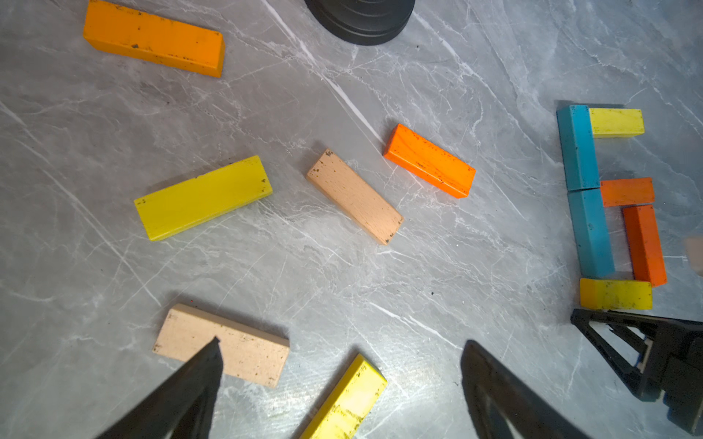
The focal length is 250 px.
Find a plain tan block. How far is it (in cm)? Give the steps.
Pixel: (244, 353)
Endpoints: (162, 326), (283, 366)
Apparent size = √((283 − 162)² + (366 − 326)²) = 127 px
Real size ≈ 8.8 cm
Distance = focal length × real size / apparent size = 250 × 8.8 / 127 = 17.3 cm
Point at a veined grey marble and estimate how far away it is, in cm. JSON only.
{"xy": [495, 266], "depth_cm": 25.4}
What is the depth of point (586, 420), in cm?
26.8
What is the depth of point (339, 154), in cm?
22.3
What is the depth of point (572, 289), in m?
0.28
